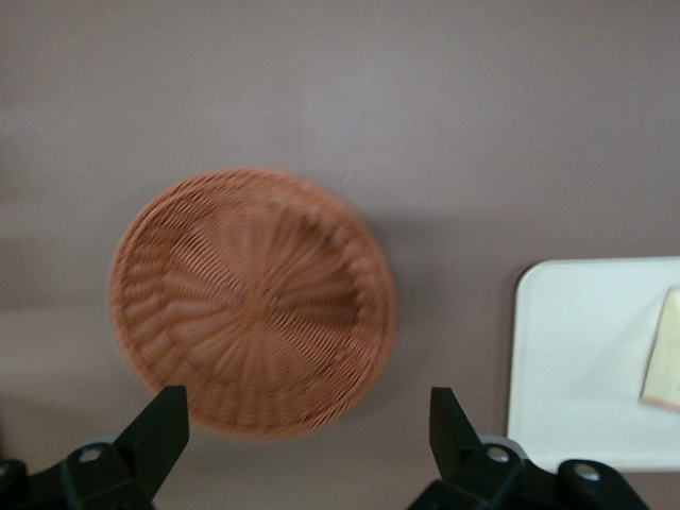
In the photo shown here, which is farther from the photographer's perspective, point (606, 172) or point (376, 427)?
point (376, 427)

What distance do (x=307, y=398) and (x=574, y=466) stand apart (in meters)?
0.395

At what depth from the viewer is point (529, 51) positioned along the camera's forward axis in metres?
0.408

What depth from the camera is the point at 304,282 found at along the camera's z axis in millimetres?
456

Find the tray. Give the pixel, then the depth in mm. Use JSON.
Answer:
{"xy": [574, 361], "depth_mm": 479}

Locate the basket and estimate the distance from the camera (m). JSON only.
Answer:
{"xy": [253, 303], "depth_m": 0.468}

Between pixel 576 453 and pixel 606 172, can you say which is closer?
pixel 606 172

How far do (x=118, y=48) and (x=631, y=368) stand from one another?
0.665 metres

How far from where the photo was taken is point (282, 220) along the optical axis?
440mm

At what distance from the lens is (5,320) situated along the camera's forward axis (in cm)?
48.8

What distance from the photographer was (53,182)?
1.473ft

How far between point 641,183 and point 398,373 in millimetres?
335

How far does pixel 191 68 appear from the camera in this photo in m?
0.419

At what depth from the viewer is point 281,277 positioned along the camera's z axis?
1.503ft

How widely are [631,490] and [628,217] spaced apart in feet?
1.437

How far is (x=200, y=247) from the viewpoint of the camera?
45.4cm

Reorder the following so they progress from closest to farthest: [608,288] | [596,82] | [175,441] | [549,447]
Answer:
[175,441] < [596,82] < [608,288] < [549,447]

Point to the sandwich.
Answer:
[664,367]

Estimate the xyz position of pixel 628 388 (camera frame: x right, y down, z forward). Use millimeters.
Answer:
(338, 151, 484)

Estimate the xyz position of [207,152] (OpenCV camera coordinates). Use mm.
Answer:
(-144, -115, 437)
